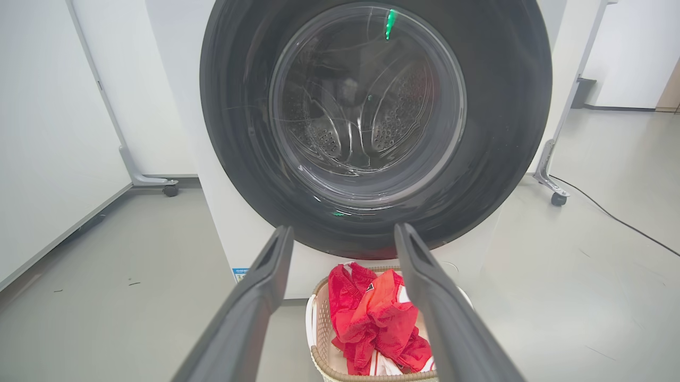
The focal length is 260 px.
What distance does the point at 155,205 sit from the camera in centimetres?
91.9

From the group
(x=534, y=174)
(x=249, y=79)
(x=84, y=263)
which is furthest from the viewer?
(x=534, y=174)

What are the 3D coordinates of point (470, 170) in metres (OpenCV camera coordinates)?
(0.201, -0.050, 0.400)

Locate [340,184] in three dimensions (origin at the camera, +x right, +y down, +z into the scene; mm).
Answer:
(-2, -34, 480)

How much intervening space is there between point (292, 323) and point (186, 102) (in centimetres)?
46.1

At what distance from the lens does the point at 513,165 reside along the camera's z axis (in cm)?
35.8

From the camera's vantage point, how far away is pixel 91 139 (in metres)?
0.830

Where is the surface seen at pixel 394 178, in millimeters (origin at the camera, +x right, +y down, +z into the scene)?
(95, -43, 466)

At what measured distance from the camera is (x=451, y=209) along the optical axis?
1.370 feet

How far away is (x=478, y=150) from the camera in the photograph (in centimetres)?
38.7

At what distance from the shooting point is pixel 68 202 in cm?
75.5

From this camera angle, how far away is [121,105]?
0.877 m

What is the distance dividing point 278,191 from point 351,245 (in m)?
0.162

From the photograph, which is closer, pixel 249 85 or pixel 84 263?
pixel 249 85

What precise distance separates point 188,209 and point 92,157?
0.362 meters

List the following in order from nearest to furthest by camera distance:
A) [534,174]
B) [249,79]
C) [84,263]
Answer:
1. [249,79]
2. [84,263]
3. [534,174]

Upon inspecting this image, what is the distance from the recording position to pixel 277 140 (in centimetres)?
42.6

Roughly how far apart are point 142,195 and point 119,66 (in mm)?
458

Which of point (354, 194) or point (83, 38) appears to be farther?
point (83, 38)

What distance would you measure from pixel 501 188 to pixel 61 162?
3.761ft

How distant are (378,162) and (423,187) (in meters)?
0.093

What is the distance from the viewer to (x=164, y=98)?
0.869 meters
